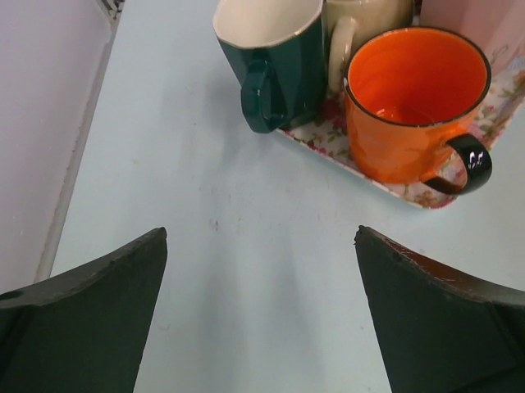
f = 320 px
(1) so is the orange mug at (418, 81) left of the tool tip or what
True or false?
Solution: false
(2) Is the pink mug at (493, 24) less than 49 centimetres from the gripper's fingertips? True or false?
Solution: true
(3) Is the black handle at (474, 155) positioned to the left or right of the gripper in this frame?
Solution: right
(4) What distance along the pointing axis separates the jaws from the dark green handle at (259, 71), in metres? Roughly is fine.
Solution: 0.13 metres
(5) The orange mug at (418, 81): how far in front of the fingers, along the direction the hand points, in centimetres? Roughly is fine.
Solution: 15 centimetres
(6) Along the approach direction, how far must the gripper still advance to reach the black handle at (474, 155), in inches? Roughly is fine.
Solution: 2 inches
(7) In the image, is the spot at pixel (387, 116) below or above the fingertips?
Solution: above
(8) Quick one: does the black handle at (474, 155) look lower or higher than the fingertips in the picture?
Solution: higher
